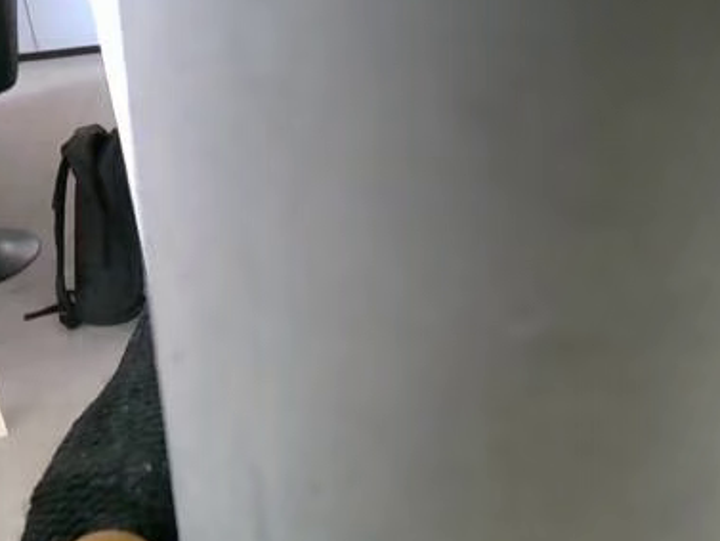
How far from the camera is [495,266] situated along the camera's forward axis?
4.9 cm

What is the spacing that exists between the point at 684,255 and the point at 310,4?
2.7cm

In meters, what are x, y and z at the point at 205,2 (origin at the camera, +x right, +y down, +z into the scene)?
(-0.009, -0.016, 0.045)

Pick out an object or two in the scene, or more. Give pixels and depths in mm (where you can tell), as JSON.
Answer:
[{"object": "backpack", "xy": [92, 226]}, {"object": "leg", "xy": [503, 194], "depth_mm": 47}]

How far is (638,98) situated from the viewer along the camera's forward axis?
4.4cm

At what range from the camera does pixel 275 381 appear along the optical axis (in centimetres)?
5.5

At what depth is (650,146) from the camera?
45 millimetres

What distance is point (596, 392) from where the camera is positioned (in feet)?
0.174

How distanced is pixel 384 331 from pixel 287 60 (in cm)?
1.9

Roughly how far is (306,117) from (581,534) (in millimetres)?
36

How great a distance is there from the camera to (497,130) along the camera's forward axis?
45 millimetres

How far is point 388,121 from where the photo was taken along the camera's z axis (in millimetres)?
45

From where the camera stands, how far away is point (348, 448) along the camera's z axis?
56mm

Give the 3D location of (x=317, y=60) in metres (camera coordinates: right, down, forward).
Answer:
(-0.003, -0.012, 0.044)

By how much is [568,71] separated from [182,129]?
0.024 metres
